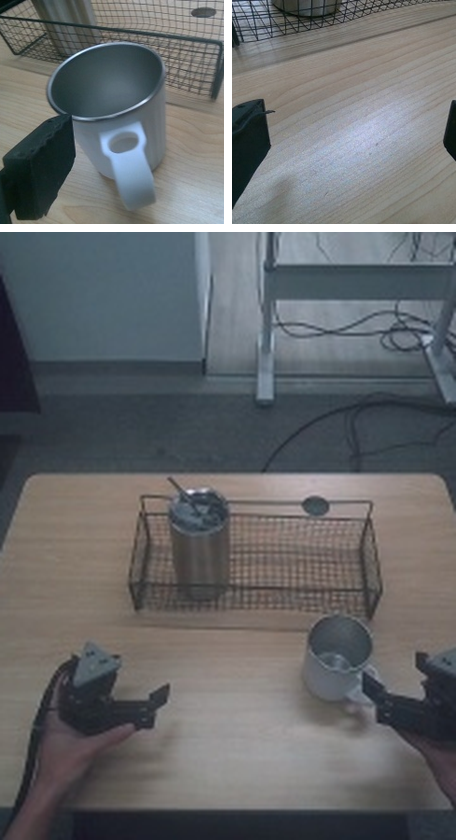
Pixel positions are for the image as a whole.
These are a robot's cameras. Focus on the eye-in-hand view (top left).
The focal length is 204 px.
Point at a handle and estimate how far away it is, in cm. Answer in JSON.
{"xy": [130, 170], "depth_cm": 11.1}
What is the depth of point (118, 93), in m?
0.19
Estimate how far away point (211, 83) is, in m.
0.27
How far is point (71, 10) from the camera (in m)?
0.31
